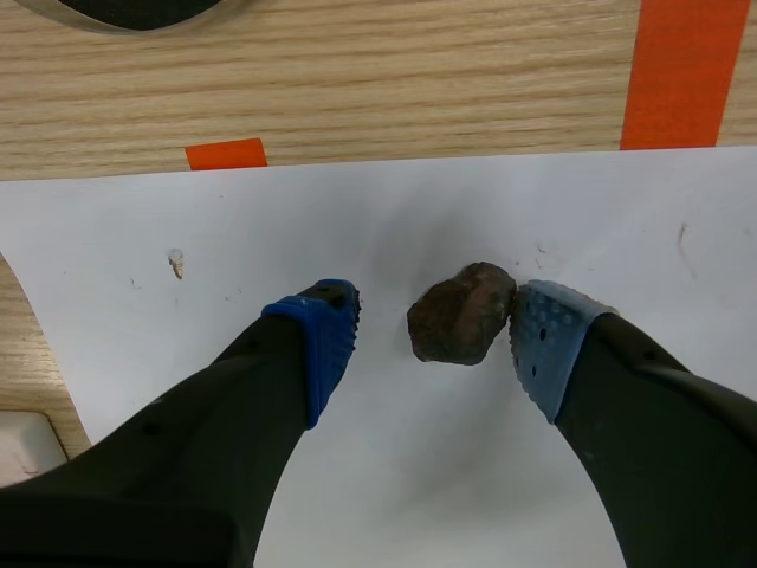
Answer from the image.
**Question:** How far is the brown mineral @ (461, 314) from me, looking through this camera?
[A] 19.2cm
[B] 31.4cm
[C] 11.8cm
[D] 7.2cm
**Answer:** [C] 11.8cm

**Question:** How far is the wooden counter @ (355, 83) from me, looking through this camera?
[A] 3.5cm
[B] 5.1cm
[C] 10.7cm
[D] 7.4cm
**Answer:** [C] 10.7cm

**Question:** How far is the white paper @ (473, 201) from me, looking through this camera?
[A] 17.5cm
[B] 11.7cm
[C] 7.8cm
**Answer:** [B] 11.7cm

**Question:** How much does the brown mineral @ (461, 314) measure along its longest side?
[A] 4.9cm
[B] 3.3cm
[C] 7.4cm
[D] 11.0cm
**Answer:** [B] 3.3cm

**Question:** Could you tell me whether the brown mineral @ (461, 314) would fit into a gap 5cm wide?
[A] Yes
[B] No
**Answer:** [A] Yes

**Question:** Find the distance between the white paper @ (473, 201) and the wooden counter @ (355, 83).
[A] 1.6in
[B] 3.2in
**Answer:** [A] 1.6in

